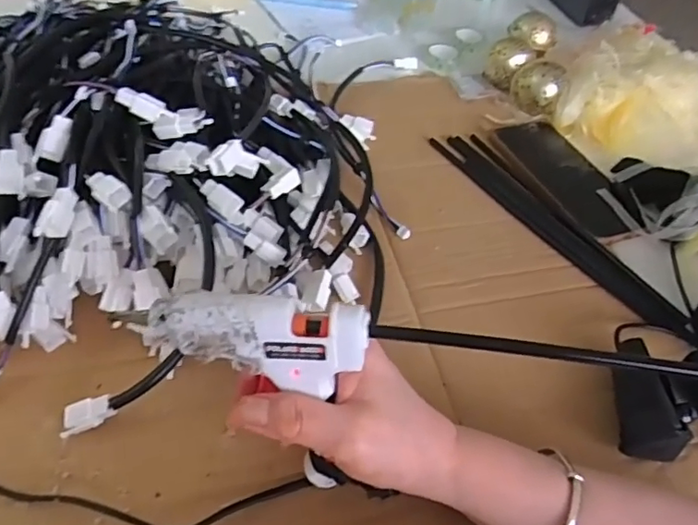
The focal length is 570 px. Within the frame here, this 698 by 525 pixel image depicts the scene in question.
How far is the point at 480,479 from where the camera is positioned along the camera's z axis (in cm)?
28.3

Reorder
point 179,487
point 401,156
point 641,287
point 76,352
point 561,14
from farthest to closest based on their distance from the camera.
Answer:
point 561,14
point 401,156
point 641,287
point 76,352
point 179,487

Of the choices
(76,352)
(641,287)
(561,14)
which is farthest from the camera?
(561,14)

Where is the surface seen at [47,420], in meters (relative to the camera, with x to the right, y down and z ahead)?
(-0.191, 0.100, 0.362)

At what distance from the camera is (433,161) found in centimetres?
56.0

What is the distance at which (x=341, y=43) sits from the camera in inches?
28.57

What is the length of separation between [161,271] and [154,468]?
0.131 metres

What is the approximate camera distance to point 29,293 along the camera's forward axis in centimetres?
36.8

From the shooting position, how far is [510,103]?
63.3cm

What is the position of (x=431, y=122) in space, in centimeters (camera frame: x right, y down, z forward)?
(8.7, -14.7, 59.9)

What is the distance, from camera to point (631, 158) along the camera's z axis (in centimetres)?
55.6

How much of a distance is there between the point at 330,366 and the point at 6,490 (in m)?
0.213

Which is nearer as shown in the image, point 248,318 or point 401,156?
point 248,318

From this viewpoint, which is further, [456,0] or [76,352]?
[456,0]

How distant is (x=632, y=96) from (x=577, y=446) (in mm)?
413

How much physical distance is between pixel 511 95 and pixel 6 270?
52.1cm

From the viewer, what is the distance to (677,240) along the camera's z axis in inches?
18.99

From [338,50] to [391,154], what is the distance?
0.230 m

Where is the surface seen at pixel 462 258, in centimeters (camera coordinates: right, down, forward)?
(9.5, -0.3, 47.8)

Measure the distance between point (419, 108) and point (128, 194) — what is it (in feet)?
1.140

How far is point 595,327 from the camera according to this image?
0.433 m

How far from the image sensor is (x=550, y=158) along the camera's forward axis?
62.7 centimetres
